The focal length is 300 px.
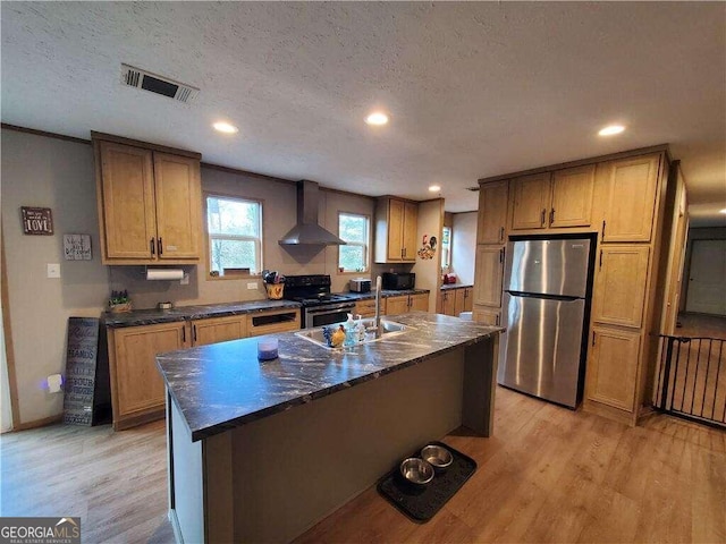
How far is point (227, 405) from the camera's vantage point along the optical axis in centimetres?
113

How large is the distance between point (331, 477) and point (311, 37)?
226cm

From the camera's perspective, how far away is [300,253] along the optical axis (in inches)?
163

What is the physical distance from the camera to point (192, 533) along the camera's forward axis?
1.28 meters

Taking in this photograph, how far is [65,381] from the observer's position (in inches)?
102

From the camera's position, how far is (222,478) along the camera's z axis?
3.63 ft

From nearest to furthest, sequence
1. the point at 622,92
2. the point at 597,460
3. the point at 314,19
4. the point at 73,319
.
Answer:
1. the point at 314,19
2. the point at 622,92
3. the point at 597,460
4. the point at 73,319

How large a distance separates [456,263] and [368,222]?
280cm

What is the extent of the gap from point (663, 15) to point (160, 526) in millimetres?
3310

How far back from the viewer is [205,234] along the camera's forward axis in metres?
3.37

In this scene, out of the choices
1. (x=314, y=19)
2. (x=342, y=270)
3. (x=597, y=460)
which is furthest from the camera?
(x=342, y=270)

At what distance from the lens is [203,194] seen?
10.8ft

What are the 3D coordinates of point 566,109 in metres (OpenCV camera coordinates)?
(1.28, -1.02, 1.88)

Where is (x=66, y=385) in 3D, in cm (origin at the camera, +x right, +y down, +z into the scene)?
(-255, 98, 257)

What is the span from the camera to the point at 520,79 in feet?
5.18

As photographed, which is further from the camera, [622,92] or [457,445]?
[457,445]

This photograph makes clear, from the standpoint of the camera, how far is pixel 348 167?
329 centimetres

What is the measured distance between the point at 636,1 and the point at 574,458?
2.70 metres

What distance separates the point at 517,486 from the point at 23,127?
4.49 m

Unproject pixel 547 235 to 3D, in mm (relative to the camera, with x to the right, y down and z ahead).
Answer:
(1938, -388, 3143)

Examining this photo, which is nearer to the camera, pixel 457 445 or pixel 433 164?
pixel 457 445

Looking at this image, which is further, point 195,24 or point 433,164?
point 433,164

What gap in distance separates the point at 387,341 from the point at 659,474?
6.88 ft
